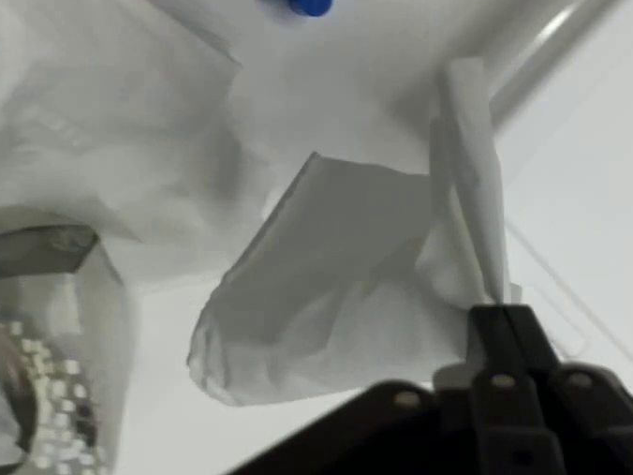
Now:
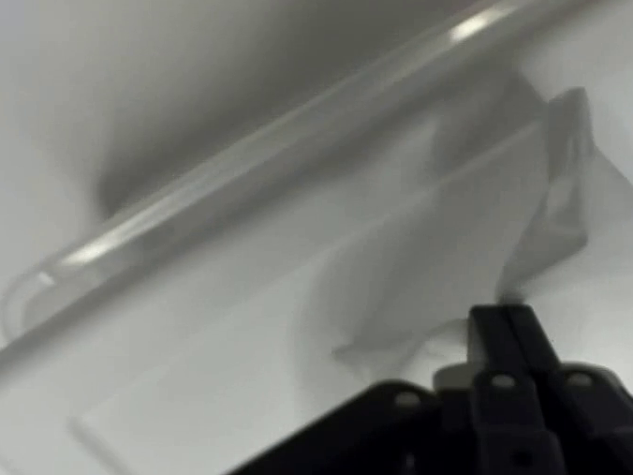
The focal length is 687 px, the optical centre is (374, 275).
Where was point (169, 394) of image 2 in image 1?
[536, 177]
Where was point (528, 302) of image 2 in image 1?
moved
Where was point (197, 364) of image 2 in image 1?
[549, 154]
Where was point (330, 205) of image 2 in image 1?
[611, 31]
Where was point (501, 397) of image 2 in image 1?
on the gripper
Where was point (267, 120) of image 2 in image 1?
[499, 33]
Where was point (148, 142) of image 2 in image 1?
[426, 70]
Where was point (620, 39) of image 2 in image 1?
out of view
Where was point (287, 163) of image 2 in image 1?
[579, 14]
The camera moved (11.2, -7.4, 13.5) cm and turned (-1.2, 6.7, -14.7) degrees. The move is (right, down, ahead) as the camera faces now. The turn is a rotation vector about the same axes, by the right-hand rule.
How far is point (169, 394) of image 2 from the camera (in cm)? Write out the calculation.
Same point in image 1: (536, 177)
Lens distortion: small
Corrected for the turn = (536, 177) rotated by (1.2, -6.7, 14.7) degrees = (475, 198)
Shift in x = 475 - 169 = 306 px
Pixels from centre = 475 - 374 = 101 px
Depth = (focal length * move right - pixels from centre * move ahead) / shift = (687 * 11.2 - 101 * 13.5) / 306 = (7694.4 - 1363.5) / 306 = 6330.9 / 306 = 20.7 cm
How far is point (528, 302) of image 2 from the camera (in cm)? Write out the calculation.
Same point in image 1: it moved, so can't triangulate
Estimated depth ~ 17.4 cm
